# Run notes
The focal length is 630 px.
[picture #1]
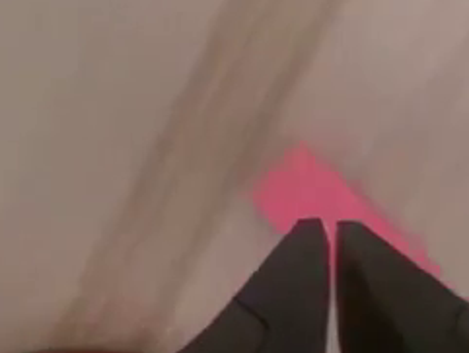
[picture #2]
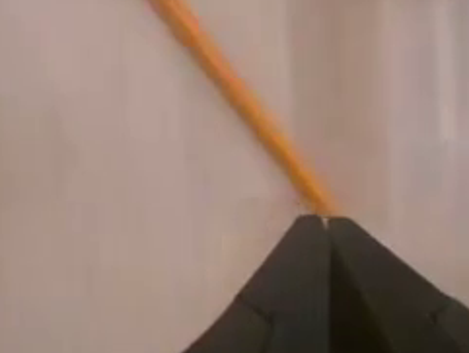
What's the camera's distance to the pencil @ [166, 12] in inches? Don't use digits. Eight inches.
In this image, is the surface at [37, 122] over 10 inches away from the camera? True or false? False.
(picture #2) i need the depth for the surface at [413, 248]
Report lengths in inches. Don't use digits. Twelve inches.
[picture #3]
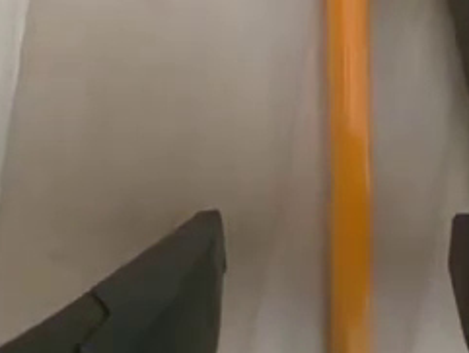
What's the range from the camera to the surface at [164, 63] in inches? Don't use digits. Four inches.
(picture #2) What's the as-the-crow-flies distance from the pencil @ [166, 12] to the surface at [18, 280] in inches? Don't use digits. Four inches.
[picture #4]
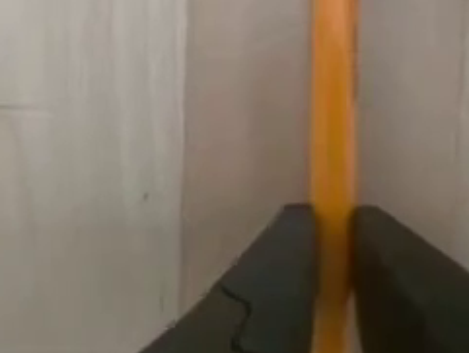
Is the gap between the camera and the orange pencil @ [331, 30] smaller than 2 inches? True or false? False.
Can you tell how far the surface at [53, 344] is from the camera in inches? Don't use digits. Four inches.
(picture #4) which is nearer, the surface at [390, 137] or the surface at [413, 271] The surface at [413, 271].
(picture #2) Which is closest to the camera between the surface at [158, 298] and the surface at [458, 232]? The surface at [158, 298].
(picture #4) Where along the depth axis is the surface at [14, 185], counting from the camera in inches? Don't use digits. Four inches.
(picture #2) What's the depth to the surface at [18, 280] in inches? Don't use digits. Eight inches.
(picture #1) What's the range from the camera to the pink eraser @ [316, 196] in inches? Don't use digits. Six inches.
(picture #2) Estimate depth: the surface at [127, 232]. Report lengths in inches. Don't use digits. Nine inches.
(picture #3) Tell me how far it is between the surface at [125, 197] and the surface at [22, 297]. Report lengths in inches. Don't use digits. One inch.
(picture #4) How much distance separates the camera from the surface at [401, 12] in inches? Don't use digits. Four inches.
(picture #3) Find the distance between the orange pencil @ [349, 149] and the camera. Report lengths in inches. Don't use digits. Four inches.
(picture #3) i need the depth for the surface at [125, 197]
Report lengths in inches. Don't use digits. Four inches.
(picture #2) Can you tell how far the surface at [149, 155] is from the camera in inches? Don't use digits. Nine inches.
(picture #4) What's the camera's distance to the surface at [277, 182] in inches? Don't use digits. Four inches.
